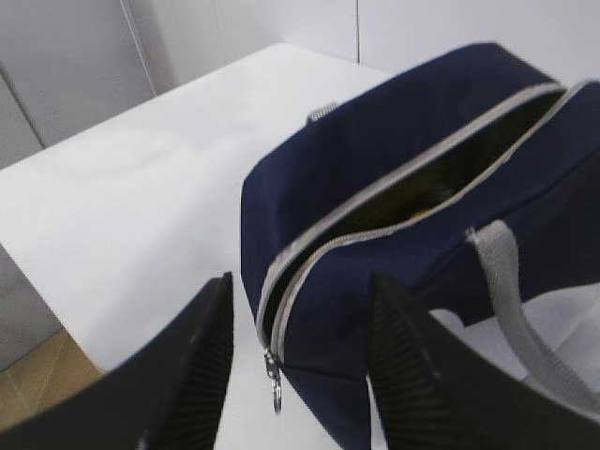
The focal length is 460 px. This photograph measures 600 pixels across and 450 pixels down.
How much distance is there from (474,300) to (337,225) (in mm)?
79

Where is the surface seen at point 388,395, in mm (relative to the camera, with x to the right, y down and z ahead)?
(19, 40, 100)

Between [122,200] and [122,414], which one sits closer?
[122,414]

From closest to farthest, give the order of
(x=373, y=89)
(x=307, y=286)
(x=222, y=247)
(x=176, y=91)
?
(x=307, y=286) → (x=373, y=89) → (x=222, y=247) → (x=176, y=91)

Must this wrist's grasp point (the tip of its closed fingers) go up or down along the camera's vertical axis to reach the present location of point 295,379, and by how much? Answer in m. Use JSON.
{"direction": "down", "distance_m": 0.076}

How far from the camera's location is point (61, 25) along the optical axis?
113.6cm

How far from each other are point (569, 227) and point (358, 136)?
0.386 ft

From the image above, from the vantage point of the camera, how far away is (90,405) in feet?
0.217

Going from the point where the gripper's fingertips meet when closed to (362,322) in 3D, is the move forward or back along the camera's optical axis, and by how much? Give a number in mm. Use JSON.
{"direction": "forward", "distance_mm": 95}

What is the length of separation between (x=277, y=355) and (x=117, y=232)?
1.077 feet

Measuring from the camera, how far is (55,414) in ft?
0.209

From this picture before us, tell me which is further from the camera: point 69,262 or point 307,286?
point 69,262

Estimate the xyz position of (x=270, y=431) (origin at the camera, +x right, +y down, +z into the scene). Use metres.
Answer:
(-0.023, 0.163, 0.338)

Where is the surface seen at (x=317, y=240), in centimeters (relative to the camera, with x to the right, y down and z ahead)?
(0.8, 1.7, 23.5)

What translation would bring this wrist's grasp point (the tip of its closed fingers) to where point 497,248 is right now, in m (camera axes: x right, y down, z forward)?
(0.082, -0.009, 0.071)

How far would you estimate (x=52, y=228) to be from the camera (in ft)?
1.778

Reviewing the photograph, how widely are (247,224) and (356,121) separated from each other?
87 mm

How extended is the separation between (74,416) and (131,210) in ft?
1.708

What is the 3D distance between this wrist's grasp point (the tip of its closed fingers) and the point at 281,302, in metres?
0.117

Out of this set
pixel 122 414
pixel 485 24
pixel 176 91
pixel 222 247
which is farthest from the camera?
pixel 176 91

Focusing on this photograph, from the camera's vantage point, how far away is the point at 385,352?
10.0cm

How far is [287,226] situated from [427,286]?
74 millimetres

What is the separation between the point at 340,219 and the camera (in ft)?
0.804

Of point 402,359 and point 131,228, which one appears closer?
point 402,359

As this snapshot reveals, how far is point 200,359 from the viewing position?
0.087 m

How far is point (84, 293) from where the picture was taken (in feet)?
1.495

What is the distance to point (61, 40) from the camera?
1.145m
